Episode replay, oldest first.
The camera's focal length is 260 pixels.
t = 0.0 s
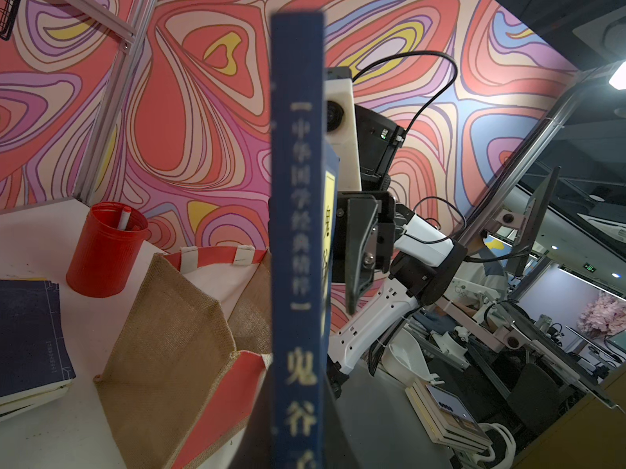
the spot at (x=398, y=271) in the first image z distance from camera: 53.1 centimetres
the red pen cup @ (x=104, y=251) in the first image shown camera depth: 46.3 centimetres
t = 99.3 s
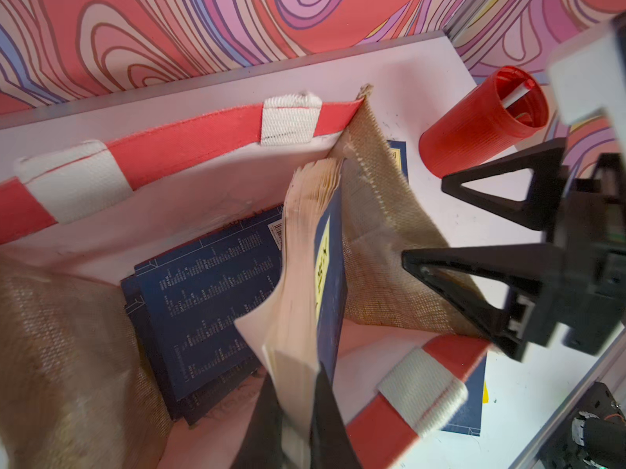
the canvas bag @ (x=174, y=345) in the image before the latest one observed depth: 34.0 centimetres
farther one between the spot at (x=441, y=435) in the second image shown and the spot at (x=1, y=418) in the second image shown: The spot at (x=441, y=435) in the second image shown
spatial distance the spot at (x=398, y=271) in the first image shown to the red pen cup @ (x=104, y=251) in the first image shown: 56.3 centimetres
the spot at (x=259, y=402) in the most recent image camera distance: 7.4 centimetres
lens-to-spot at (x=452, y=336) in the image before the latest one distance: 133.8 centimetres
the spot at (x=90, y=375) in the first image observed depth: 38.4 centimetres
